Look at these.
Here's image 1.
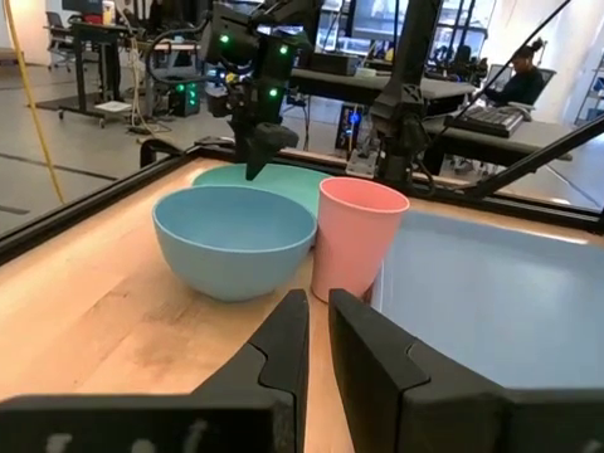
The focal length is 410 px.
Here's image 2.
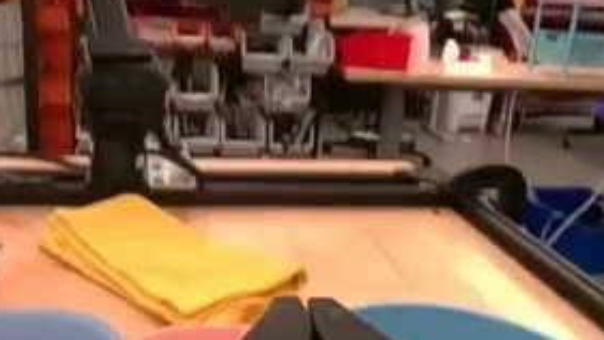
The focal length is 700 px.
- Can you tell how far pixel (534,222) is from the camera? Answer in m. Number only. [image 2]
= 2.796
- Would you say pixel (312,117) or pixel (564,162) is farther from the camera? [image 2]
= pixel (564,162)
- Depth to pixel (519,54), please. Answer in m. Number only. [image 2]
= 2.689
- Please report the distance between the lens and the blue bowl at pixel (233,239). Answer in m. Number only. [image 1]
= 0.439
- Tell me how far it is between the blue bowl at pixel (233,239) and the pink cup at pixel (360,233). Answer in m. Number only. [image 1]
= 0.149
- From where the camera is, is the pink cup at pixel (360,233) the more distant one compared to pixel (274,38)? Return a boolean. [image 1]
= false
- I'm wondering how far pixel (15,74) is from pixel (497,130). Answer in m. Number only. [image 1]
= 6.041
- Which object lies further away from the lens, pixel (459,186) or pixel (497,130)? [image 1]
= pixel (497,130)
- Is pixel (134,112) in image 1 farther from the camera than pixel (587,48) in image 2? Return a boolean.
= true
